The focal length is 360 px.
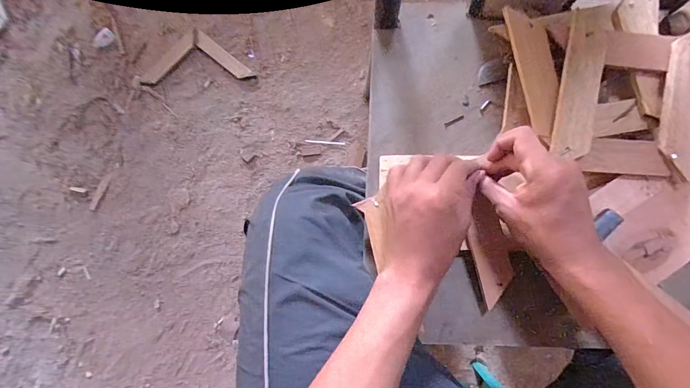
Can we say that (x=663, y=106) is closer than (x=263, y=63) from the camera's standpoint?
Yes

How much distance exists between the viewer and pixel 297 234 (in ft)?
1.231

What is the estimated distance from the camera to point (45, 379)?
0.906 metres

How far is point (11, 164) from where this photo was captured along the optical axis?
846 mm

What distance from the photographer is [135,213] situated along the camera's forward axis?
0.866 meters

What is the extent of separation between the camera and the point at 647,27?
1.266 ft

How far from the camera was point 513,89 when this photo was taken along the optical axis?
41.8cm

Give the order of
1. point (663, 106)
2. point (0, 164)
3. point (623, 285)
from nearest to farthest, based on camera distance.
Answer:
1. point (623, 285)
2. point (663, 106)
3. point (0, 164)

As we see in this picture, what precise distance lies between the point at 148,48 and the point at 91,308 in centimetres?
65.4

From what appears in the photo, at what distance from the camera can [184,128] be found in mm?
887

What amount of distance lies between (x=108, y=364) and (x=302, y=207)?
0.847 metres

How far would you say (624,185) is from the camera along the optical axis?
15.05 inches

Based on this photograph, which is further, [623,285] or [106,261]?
[106,261]

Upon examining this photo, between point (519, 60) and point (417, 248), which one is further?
point (519, 60)

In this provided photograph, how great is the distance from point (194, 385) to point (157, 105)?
0.692 meters

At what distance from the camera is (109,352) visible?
34.97 inches

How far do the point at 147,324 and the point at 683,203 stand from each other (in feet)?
3.376

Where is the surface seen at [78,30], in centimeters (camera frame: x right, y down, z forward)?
(-66.1, -40.6, 88.2)

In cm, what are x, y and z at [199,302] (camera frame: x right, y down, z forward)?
(-35.2, 26.2, 86.1)

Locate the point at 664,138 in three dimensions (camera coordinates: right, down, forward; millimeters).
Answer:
(332, -57, 371)

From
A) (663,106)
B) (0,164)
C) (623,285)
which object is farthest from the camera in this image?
(0,164)

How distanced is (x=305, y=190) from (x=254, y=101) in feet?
1.826

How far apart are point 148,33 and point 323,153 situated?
20.90 inches
